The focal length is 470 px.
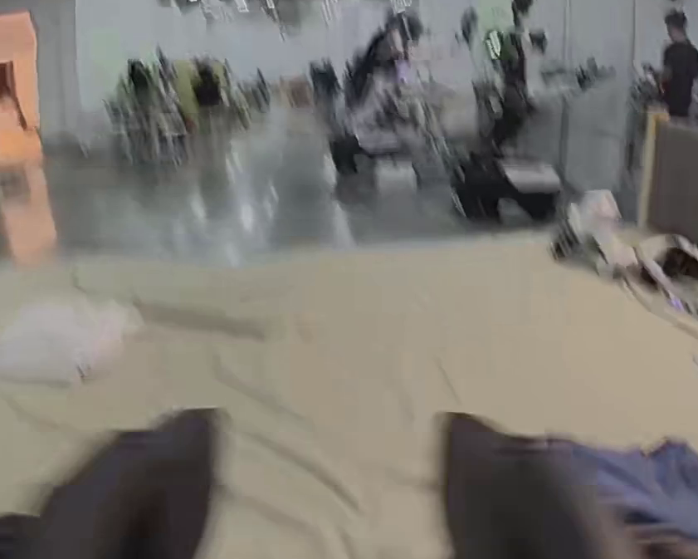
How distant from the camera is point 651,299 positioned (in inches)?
35.18

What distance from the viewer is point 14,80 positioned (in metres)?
5.561

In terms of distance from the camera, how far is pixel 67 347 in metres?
0.699

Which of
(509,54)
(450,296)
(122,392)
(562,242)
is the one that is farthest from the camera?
(509,54)

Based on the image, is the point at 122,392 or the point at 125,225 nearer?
the point at 122,392

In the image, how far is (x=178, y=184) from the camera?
4.002 meters

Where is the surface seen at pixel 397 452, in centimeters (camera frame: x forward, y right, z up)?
(56.2, 6.0, -21.5)

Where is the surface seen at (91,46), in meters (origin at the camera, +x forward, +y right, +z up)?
(5.884, -3.965, 3.474)

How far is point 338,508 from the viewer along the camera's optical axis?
0.481 m

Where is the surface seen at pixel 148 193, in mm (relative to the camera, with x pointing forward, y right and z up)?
(3751, -1719, 714)

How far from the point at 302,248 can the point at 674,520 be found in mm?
2256

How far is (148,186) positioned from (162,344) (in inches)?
145.63

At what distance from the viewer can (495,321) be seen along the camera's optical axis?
852 mm

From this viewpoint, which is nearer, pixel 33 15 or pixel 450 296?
pixel 450 296

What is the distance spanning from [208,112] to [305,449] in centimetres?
651.2

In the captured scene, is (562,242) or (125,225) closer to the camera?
(562,242)

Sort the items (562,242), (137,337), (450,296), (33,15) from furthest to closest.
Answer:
(33,15) → (562,242) → (450,296) → (137,337)

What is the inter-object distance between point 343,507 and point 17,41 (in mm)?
7953

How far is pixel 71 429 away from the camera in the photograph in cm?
55.9

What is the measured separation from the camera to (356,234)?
8.990ft

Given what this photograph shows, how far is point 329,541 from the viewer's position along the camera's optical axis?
0.441m

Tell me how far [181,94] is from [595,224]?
6353 millimetres

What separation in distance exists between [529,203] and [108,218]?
2.909 m
